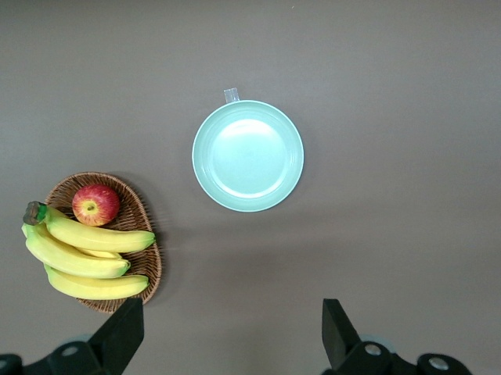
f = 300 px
**Before I pick it up, is the plate seen at (247, 155) wider than 5.4 inches? Reply YES or NO.**
YES

**Estimate the real-world distance between the basket seen at (133, 218) and the plate seen at (247, 155). Roughly is fine.**
About 10 inches

**depth of the plate seen at (247, 155)
Roughly is fine.**
About 22 inches

